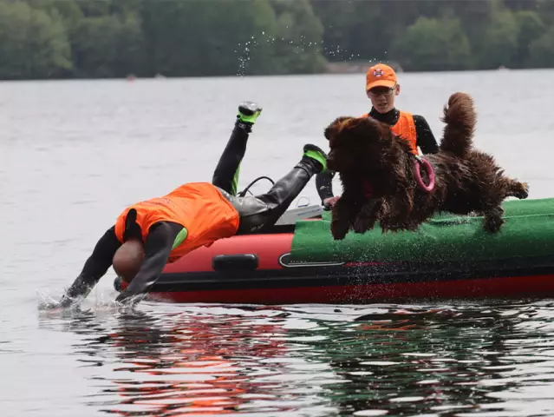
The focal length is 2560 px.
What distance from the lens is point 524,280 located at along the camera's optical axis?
779 inches

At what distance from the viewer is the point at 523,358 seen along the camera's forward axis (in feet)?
52.3

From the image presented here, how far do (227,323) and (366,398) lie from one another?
4955mm

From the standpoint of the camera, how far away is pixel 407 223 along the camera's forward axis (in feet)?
56.5

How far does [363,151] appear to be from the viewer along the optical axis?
1608 cm

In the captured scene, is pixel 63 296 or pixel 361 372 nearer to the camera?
pixel 361 372

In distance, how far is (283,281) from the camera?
2017 centimetres

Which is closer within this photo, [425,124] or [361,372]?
[361,372]

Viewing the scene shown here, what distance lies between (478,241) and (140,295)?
2703 millimetres

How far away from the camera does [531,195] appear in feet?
119

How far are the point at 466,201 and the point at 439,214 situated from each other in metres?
0.71

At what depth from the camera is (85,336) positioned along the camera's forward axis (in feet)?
60.0

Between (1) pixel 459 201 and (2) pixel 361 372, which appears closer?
(2) pixel 361 372

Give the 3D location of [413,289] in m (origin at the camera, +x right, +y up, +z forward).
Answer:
(1.07, -0.63, 19.94)

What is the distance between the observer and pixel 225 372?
15703 millimetres

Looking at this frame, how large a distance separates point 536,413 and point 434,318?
541 centimetres

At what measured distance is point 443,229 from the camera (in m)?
19.7

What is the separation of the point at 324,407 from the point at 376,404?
29 cm

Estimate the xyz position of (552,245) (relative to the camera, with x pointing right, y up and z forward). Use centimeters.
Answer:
(211, -28, 1953)

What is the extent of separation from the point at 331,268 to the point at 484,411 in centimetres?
652

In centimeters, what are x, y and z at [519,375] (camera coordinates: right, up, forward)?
(143, -98, 1503)
